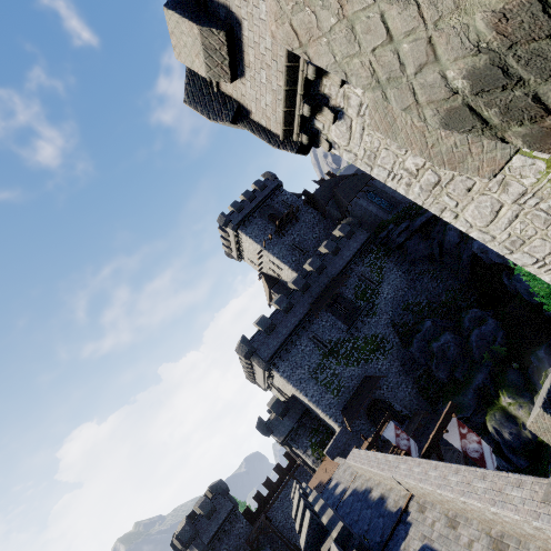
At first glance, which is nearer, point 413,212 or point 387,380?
point 387,380

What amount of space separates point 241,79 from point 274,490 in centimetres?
4980

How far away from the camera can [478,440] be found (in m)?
16.8

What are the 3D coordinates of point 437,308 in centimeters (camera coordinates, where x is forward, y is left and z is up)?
(3919, -1768, -343)

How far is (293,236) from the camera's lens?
49611 mm

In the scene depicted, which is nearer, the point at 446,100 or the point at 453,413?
the point at 446,100

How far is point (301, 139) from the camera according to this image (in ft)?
30.0

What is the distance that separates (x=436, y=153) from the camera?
4684 millimetres

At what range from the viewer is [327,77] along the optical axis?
24.0 feet

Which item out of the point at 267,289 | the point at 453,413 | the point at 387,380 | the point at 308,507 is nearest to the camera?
the point at 453,413

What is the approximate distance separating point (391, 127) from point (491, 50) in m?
3.64

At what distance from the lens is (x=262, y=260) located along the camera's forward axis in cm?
5235

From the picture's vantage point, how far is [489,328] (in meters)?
33.6

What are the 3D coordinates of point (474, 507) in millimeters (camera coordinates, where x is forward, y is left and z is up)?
(9777, -5213, -5996)

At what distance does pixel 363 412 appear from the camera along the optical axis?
117 feet

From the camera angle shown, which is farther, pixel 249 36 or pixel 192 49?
pixel 192 49

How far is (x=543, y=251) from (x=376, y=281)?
34.4 m

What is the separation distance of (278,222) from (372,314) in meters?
17.2

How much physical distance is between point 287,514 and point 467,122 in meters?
52.4

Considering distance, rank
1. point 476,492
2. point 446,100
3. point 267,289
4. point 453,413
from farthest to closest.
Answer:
point 267,289, point 453,413, point 476,492, point 446,100

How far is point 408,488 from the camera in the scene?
1521 cm

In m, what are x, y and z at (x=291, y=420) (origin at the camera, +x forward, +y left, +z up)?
(39.45, -1.76, -15.37)

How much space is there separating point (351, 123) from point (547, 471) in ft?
90.6
